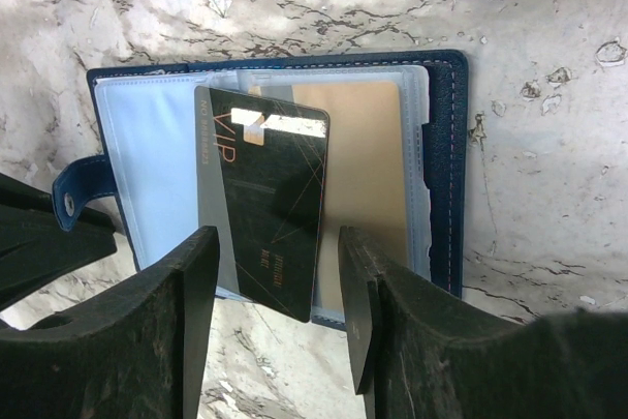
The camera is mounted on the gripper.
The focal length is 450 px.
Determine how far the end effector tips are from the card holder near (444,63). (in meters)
0.073 m

